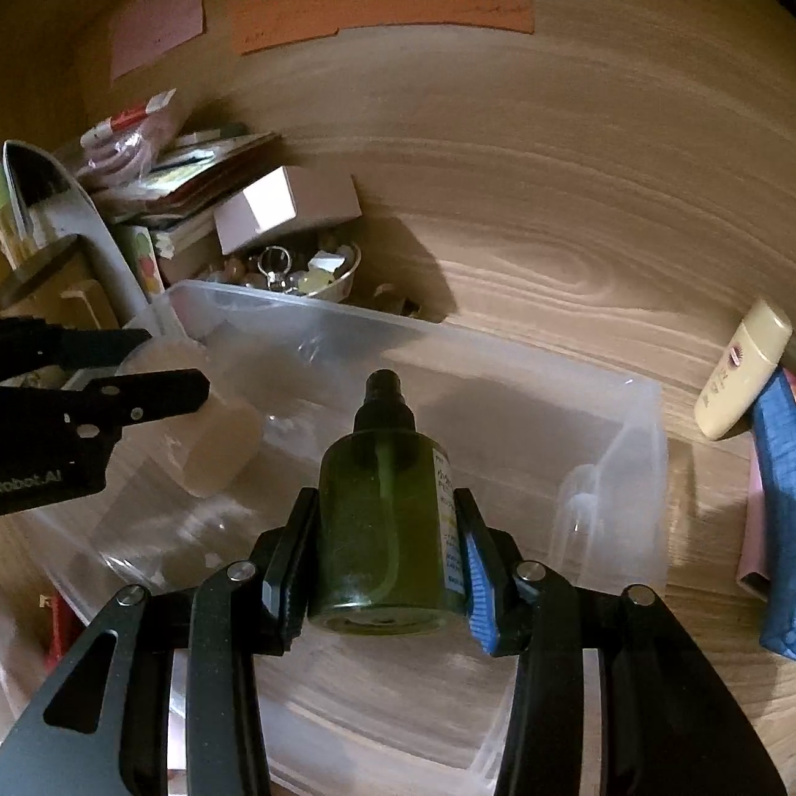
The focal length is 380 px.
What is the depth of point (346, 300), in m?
0.237
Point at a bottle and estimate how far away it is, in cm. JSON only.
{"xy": [389, 559], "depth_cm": 8.1}
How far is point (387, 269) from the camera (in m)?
0.269
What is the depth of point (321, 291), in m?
0.213
